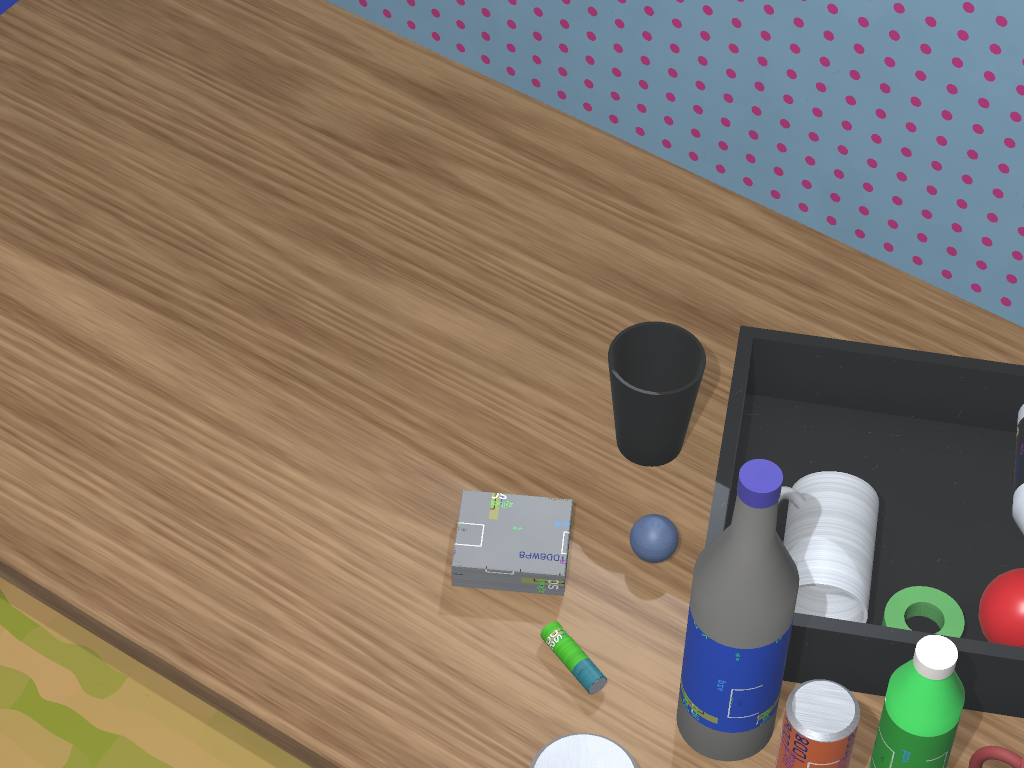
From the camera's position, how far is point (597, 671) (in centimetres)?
189.1

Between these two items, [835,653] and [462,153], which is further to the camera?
[462,153]

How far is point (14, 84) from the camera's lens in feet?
7.706

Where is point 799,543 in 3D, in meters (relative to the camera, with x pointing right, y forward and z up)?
(0.226, 1.915, -0.126)

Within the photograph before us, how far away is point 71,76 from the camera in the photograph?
7.735ft

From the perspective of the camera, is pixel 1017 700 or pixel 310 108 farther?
pixel 310 108

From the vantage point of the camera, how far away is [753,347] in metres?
2.054

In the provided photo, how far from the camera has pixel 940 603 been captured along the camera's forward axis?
1.933 metres

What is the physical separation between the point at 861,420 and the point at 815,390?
1.85 inches

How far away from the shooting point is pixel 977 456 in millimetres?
2057

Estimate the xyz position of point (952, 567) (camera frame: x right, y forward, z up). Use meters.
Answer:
(0.359, 1.980, -0.149)

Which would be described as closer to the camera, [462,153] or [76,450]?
[76,450]

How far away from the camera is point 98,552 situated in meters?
1.981

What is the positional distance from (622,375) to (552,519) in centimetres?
14.4

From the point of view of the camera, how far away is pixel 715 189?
226.8cm

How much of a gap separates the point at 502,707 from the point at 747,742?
0.192 metres

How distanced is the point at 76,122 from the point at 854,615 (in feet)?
2.950
